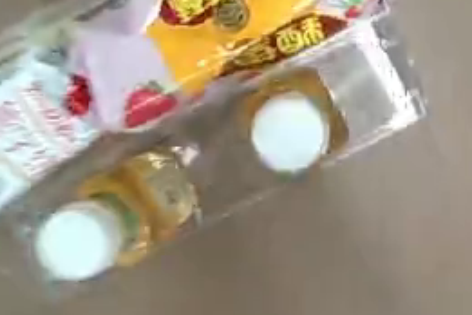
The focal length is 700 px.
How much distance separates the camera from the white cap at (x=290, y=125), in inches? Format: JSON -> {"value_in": 14.4}
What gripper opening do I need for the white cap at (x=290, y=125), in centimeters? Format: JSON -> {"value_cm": 4.1}
